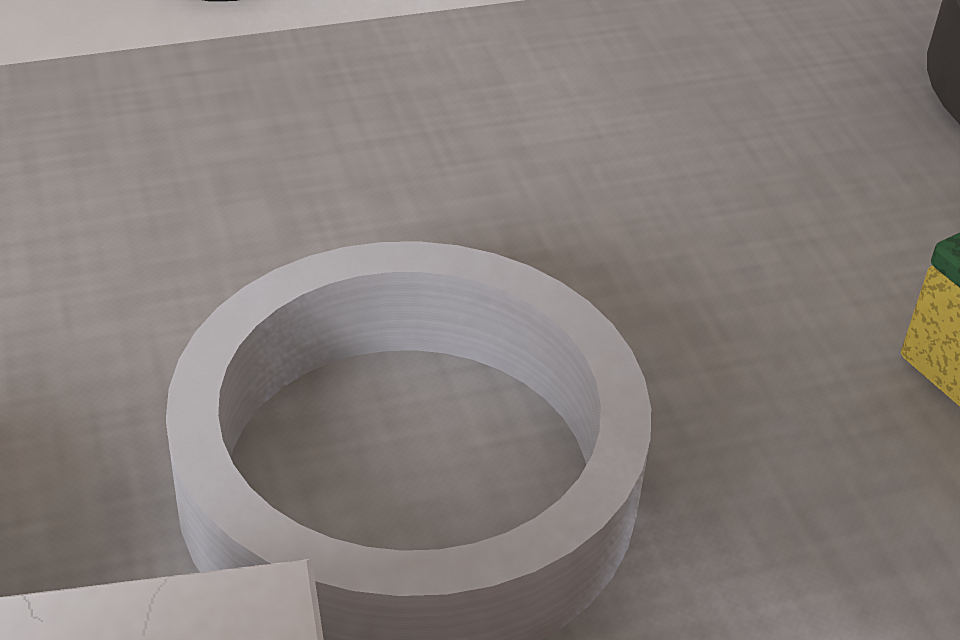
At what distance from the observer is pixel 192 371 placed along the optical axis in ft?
1.027

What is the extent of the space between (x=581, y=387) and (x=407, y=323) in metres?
0.045

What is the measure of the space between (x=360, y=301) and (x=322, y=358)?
1.7 cm

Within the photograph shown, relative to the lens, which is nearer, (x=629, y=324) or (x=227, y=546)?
(x=227, y=546)

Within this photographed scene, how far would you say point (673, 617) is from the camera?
305 mm

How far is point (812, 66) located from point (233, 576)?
10.55 inches

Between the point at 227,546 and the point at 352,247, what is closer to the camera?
the point at 227,546

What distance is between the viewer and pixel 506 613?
286mm

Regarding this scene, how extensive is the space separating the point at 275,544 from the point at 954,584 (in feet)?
0.449

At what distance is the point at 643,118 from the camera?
1.390ft

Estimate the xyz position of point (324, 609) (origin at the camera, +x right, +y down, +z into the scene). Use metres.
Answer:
(-0.028, 0.052, 0.282)

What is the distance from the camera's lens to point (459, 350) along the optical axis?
35.2cm

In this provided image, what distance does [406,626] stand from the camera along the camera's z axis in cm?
28.2

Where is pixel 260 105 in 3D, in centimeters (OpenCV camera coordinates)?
(-5.9, -5.8, 42.0)

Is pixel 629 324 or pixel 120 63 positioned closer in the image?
pixel 629 324

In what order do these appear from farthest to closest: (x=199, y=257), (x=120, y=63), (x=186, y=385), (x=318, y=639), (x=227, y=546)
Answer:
1. (x=120, y=63)
2. (x=199, y=257)
3. (x=186, y=385)
4. (x=227, y=546)
5. (x=318, y=639)

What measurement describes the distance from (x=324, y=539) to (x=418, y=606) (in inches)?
0.84

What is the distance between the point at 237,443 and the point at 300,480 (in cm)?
1.7

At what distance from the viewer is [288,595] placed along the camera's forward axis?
0.241 m

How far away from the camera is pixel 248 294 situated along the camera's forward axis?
1.084ft

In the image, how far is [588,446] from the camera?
32.8 centimetres

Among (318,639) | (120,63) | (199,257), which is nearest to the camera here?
(318,639)

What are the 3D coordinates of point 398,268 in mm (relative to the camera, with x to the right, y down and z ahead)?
(-18, -11, 339)
